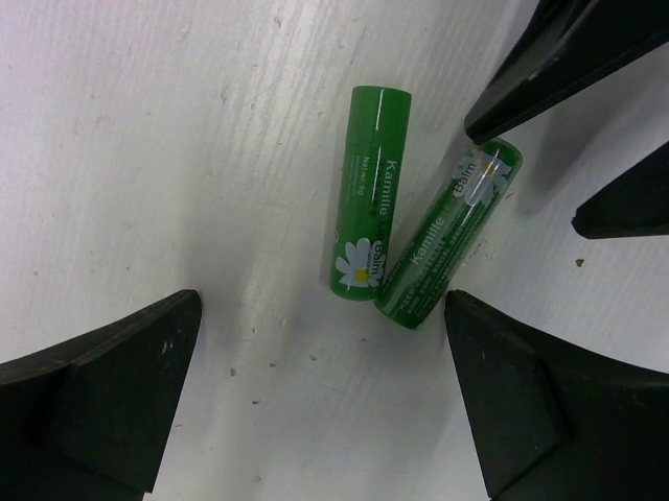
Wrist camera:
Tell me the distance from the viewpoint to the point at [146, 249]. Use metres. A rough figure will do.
0.15
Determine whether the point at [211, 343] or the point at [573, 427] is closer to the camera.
point at [573, 427]
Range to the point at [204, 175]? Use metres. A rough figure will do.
0.14
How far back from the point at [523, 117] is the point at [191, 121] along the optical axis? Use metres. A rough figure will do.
0.04
